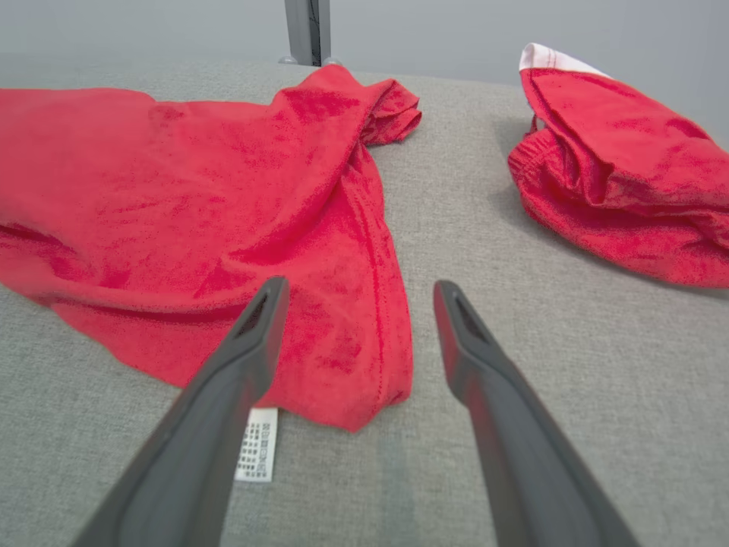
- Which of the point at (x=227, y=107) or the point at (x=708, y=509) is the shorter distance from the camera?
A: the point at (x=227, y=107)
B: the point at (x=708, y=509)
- B
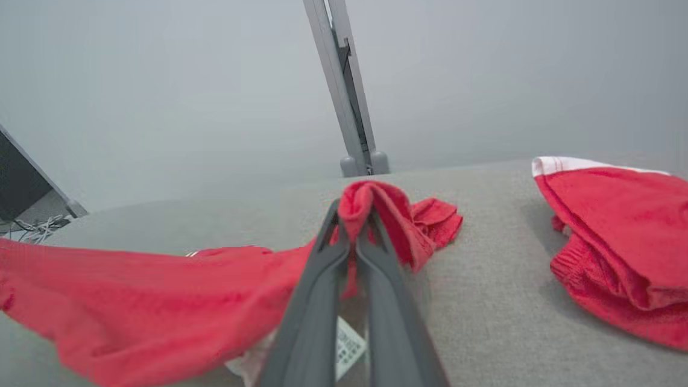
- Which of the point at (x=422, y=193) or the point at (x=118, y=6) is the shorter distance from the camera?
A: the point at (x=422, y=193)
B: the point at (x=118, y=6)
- A
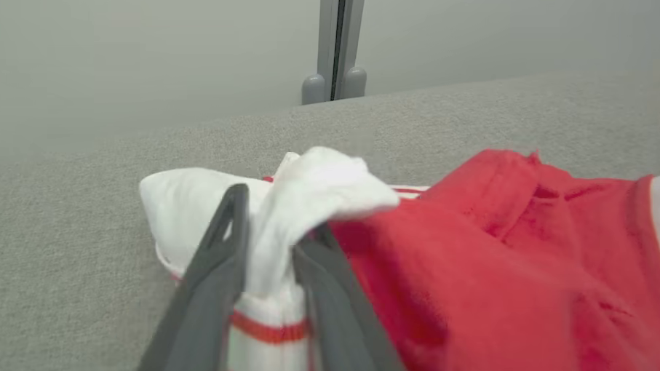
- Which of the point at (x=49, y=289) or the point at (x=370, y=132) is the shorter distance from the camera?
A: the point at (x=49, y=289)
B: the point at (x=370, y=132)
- A
